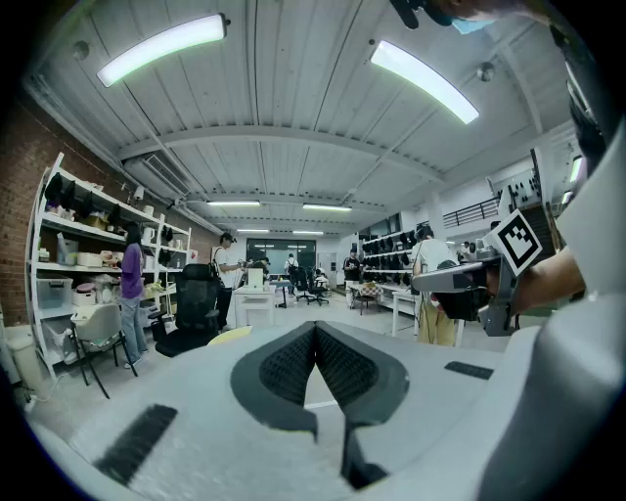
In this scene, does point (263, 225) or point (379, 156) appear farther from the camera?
point (263, 225)

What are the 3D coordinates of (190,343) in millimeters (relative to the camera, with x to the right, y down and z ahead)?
(-1066, 818, 924)

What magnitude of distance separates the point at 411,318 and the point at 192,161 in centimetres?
540.1

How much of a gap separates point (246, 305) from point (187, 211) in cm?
323.5

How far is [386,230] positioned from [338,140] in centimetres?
449.2

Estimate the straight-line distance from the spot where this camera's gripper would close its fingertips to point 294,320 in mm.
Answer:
3372

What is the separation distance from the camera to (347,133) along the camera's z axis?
1778 mm

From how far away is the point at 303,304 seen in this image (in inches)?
174.71

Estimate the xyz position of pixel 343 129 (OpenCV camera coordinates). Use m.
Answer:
(0.422, -1.677, 1.710)

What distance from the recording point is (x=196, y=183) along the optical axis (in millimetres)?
2549

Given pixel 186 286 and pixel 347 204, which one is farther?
pixel 347 204

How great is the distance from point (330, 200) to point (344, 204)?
0.456 metres

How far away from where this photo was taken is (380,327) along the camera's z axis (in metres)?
2.530

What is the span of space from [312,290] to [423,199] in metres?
3.967

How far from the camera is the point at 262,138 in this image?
1587 mm

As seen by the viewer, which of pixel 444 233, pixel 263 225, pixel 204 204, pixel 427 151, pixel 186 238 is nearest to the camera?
pixel 427 151

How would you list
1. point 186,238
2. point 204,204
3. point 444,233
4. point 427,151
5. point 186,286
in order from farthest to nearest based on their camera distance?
point 204,204 → point 186,238 → point 444,233 → point 427,151 → point 186,286

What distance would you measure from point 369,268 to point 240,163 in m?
4.209

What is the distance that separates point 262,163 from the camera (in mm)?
2412

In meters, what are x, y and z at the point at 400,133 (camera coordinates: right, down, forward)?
(1.273, -1.702, 1.646)

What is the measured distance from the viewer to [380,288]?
3502 millimetres

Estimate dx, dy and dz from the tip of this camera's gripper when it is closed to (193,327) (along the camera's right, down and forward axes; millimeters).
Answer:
(-1248, 750, 1059)

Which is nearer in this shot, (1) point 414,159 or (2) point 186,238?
(1) point 414,159

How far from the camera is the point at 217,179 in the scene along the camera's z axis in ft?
8.880

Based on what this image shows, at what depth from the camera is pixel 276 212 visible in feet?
15.866

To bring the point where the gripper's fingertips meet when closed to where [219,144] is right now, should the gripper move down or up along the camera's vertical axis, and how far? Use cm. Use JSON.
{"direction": "up", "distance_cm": 170.7}

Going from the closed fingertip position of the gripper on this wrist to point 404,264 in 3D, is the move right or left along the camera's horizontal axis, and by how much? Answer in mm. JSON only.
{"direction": "right", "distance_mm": 2023}
